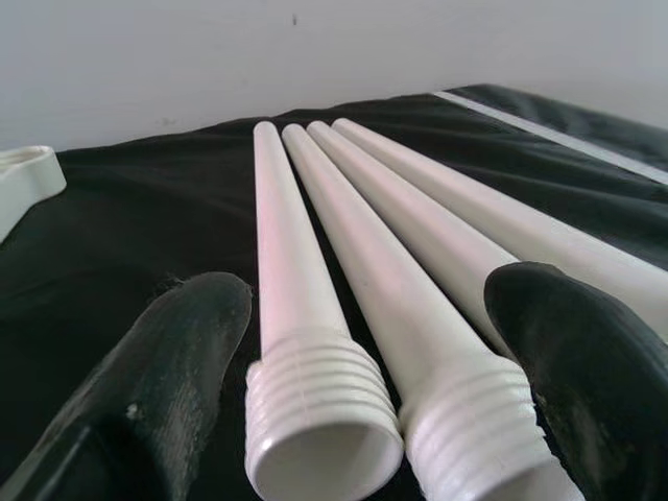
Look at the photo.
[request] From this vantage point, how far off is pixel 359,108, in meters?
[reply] It's about 0.623m away.
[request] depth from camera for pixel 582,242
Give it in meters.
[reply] Somewhere near 0.183m.
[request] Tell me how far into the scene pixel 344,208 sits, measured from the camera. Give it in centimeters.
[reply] Pixel 344,208 sits about 23.2cm away.
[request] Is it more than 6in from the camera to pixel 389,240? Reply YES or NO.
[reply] YES
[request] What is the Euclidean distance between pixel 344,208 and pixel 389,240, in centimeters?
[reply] roughly 4.6cm
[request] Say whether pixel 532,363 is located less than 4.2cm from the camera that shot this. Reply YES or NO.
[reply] NO
